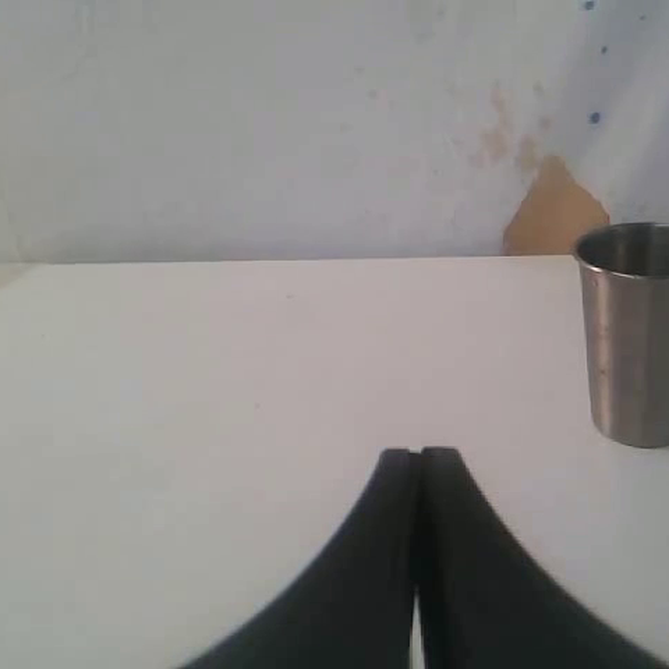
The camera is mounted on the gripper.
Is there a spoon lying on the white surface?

No, there is no spoon on the white surface.

to reach the steel tumbler at x=650, y=335 do the jaws go right?

Yes

How far in front of the tool tip does the steel tumbler at x=650, y=335 sit along the tool axis, ignoring sideways offset? (in mm)

Approx. 258 millimetres

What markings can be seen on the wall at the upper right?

The wall there has dark blue spots and tan, blotchy patches.

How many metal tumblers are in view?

One

